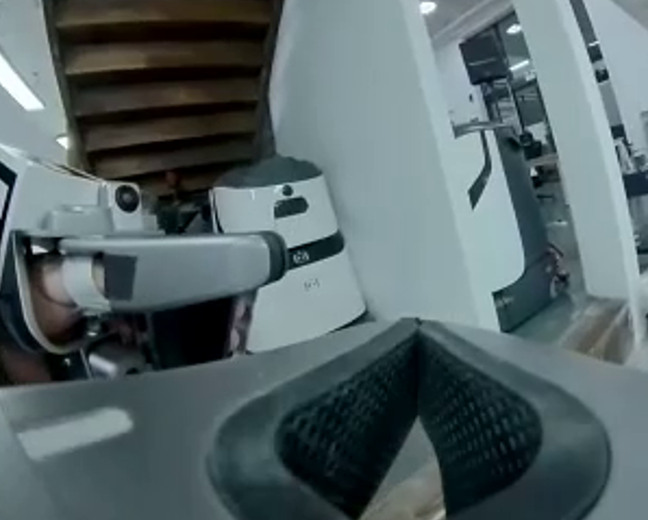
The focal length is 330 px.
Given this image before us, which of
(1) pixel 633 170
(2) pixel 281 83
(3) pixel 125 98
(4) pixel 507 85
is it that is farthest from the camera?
(4) pixel 507 85

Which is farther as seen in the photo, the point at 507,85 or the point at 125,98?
the point at 507,85

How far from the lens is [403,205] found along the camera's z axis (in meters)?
1.259

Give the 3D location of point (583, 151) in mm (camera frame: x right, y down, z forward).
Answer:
(1221, -459, 1180)

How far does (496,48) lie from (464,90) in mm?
5398

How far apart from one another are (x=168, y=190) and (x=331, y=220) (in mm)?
1395

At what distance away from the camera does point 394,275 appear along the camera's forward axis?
4.857ft

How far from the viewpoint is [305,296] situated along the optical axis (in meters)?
1.543

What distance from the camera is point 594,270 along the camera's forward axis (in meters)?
1.355

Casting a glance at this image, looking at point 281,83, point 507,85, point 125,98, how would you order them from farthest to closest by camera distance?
point 507,85 → point 281,83 → point 125,98

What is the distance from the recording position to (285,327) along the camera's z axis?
1532 millimetres

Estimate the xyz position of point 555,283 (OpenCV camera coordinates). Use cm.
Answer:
(121.5, 19.9, 152.9)

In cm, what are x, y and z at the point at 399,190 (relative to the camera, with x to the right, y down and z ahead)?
(28.8, -26.7, 125.3)

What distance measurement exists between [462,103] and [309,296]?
6.848 m

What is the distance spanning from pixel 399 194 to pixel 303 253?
0.527 metres

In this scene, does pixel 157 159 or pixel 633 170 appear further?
pixel 157 159

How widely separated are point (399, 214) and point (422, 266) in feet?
0.757

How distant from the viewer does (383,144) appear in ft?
4.102

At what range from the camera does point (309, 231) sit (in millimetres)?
1569

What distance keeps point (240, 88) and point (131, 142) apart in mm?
792

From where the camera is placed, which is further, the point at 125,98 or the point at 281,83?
the point at 281,83

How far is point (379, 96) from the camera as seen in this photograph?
1.183 meters

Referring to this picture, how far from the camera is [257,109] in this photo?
2160 mm
